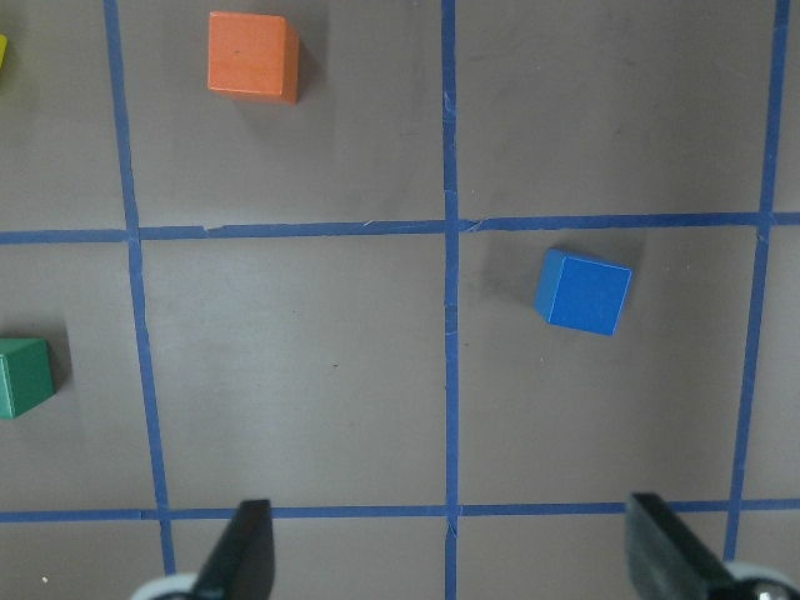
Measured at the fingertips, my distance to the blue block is 27.2 cm.
